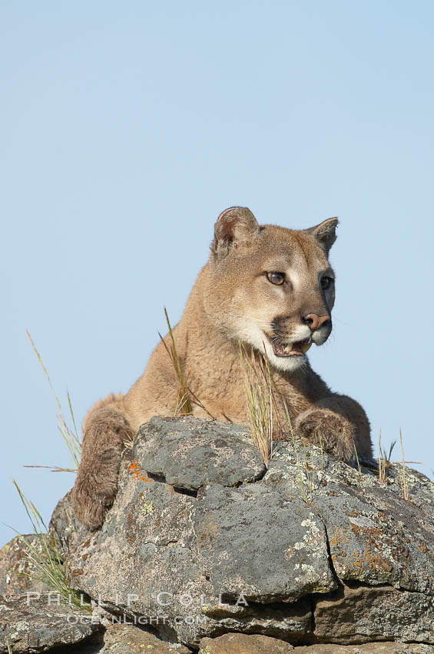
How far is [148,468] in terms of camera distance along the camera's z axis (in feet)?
43.8

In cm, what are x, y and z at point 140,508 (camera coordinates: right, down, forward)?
(-68, 161, 1351)

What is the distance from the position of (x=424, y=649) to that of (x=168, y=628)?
2.29m

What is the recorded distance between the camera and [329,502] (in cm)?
1205

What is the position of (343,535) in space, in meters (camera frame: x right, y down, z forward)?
(0.95, 1.57, 11.42)

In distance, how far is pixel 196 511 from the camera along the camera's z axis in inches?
475

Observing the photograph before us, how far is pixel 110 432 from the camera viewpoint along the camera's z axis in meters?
15.7

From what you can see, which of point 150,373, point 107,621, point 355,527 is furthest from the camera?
point 150,373

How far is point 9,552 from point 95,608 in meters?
4.57

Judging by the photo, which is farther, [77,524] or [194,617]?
[77,524]

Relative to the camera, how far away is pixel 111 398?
18.3 metres

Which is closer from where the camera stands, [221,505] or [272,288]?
[221,505]

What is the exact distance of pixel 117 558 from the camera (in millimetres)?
13594

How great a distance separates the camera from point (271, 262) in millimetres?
14852

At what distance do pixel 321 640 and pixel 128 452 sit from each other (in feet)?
13.7

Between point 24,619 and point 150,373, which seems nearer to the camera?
point 24,619

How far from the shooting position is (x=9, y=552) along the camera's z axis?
18562 mm

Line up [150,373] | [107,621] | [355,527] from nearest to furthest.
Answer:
[355,527] → [107,621] → [150,373]

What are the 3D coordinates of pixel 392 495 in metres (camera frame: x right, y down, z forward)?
(1.60, 1.53, 13.86)

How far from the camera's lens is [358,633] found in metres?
11.5

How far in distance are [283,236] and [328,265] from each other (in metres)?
0.54

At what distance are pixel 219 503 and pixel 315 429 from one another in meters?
2.50

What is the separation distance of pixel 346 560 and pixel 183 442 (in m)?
2.53
